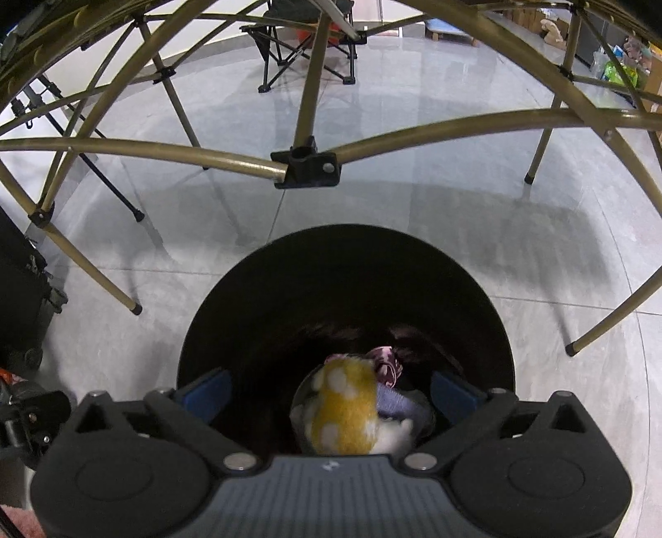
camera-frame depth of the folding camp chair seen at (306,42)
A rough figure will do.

38 in.

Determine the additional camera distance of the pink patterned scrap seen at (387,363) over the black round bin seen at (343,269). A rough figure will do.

5 in.

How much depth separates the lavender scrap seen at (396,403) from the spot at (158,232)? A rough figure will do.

14 in.

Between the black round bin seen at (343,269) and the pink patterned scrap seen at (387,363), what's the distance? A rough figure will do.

7 in.

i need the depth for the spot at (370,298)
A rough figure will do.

12 in.

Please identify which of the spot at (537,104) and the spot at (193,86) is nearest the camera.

The spot at (537,104).

